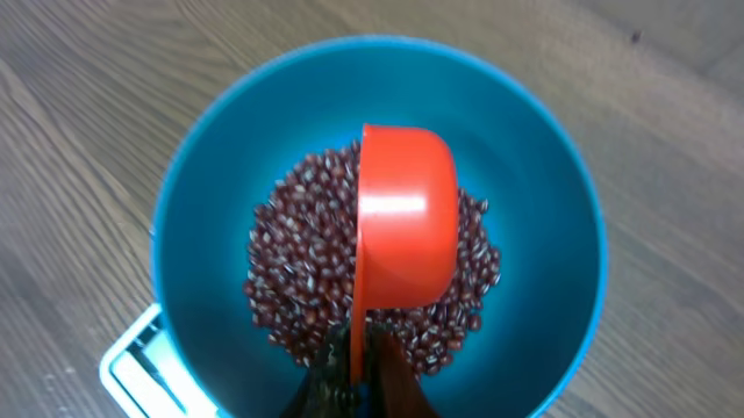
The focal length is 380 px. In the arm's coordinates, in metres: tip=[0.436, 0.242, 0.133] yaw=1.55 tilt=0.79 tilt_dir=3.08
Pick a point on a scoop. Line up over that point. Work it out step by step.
Scoop: pixel (407, 209)
Spot straight below the gripper: (359, 347)
Gap right in the image ≈ 0.010 m
Gap up in the image ≈ 0.034 m
Image right, in the arm's axes = (cos(yaw), sin(yaw)) = (cos(1.55), sin(1.55)) = (0.021, 1.000)
Image up, in the arm's axes = (-sin(yaw), cos(yaw)) = (-1.000, 0.021)
Move = gap right × image right + gap up × image up = 0.010 × (0.021, 1.000) + 0.034 × (-1.000, 0.021) = (-0.034, 0.011) m
Goal = tip + move = (0.436, 0.242) + (-0.034, 0.011) = (0.402, 0.253) m
Length of the move = √((-0.034)² + 0.011²) = 0.036 m
Lined up to begin with (within 0.02 m)? 0.036 ≥ 0.02, so no
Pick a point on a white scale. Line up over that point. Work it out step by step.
White scale: pixel (148, 382)
Spot straight below the gripper: (359, 347)
Gap right in the image ≈ -0.112 m
Gap up in the image ≈ -0.019 m
Image right, in the arm's axes = (cos(yaw), sin(yaw)) = (cos(1.55), sin(1.55)) = (0.021, 1.000)
Image up, in the arm's axes = (-sin(yaw), cos(yaw)) = (-1.000, 0.021)
Move = gap right × image right + gap up × image up = -0.112 × (0.021, 1.000) + (-0.019) × (-1.000, 0.021) = (0.017, -0.112) m
Goal = tip + move = (0.436, 0.242) + (0.017, -0.112) = (0.453, 0.130) m
Length of the move = √(0.017² + (-0.112)²) = 0.113 m
Lined up to begin with (within 0.02 m)? 0.113 ≥ 0.02, so no
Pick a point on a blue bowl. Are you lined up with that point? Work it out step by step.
Blue bowl: pixel (388, 80)
Spot straight below the gripper: (359, 347)
Gap right in the image ≈ 0.011 m
Gap up in the image ≈ 0.122 m
Image right, in the arm's axes = (cos(yaw), sin(yaw)) = (cos(1.55), sin(1.55)) = (0.021, 1.000)
Image up, in the arm's axes = (-sin(yaw), cos(yaw)) = (-1.000, 0.021)
Move = gap right × image right + gap up × image up = 0.011 × (0.021, 1.000) + 0.122 × (-1.000, 0.021) = (-0.122, 0.014) m
Goal = tip + move = (0.436, 0.242) + (-0.122, 0.014) = (0.314, 0.256) m
Length of the move = √((-0.122)² + 0.014²) = 0.123 m
Lined up (within 0.02 m)? 0.123 ≥ 0.02, so no
